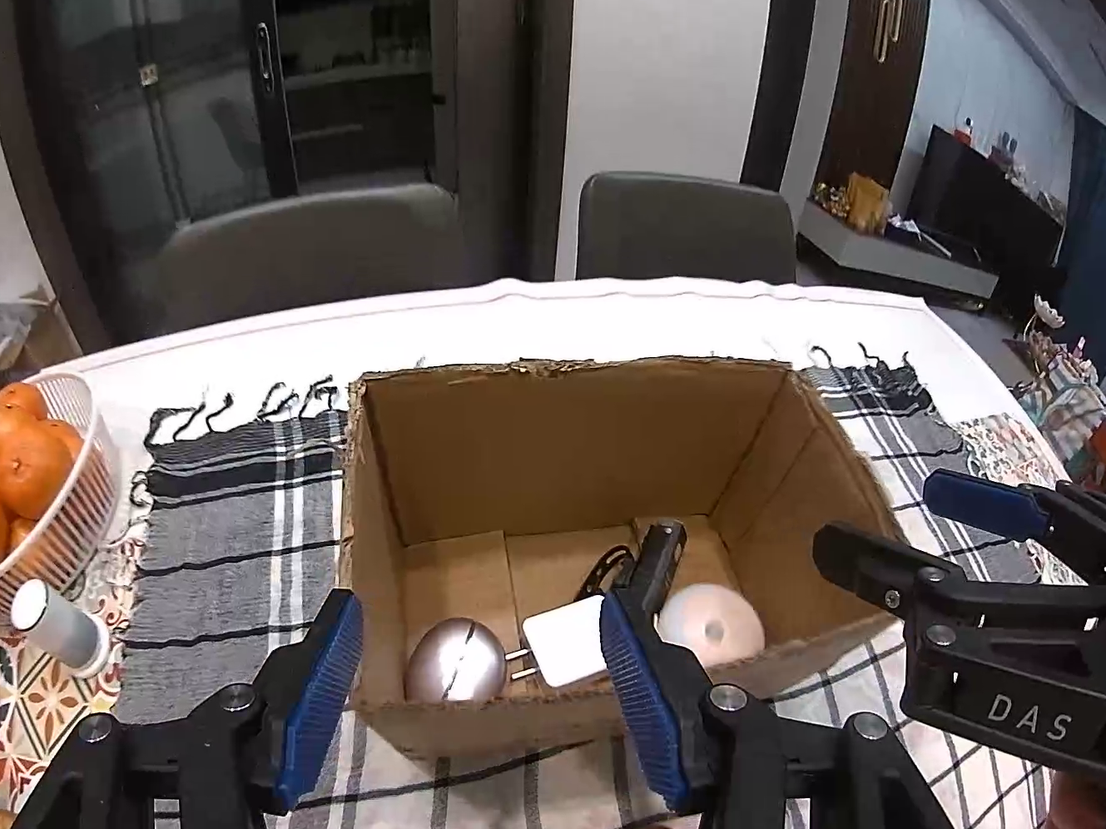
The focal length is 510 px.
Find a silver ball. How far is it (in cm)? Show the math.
Location: (456, 660)
Edge pixels: (409, 660), (506, 660)
Size in pixels = 506 - 409 = 97 px
Real size: about 5.1 cm
Distance from the camera = focal length * real size / size in pixels = 510 * 5.1 / 97 = 26.8 cm
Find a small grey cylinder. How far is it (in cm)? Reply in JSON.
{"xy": [59, 625], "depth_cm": 23.8}
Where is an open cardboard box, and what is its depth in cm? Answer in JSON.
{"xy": [571, 438], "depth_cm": 27.0}
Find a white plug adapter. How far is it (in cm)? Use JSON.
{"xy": [567, 639], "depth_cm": 27.1}
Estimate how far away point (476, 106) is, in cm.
122.4
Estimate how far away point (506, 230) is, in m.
1.574
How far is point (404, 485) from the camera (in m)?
0.284
